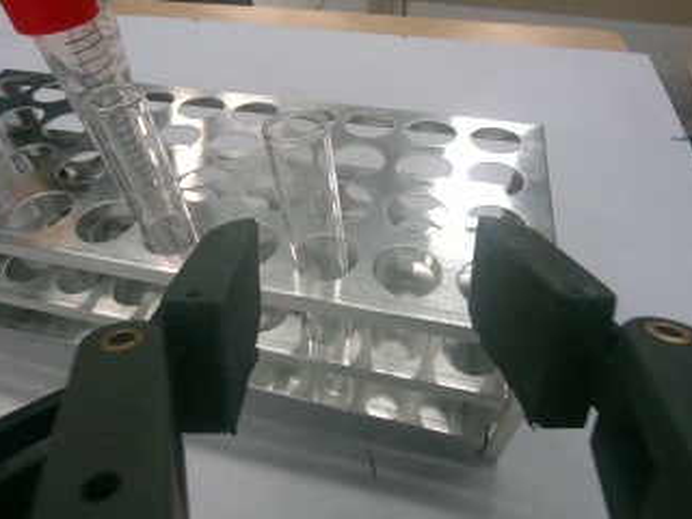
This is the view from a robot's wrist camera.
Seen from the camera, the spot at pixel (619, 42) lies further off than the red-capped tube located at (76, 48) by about 327 mm.
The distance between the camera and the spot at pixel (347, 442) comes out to 170 mm.
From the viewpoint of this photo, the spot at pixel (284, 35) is 417 mm away.
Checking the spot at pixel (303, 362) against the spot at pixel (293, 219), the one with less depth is the spot at pixel (293, 219).
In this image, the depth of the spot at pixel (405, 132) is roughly 175 mm.
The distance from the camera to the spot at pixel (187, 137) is 178 mm.
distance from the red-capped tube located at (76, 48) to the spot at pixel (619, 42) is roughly 485 mm
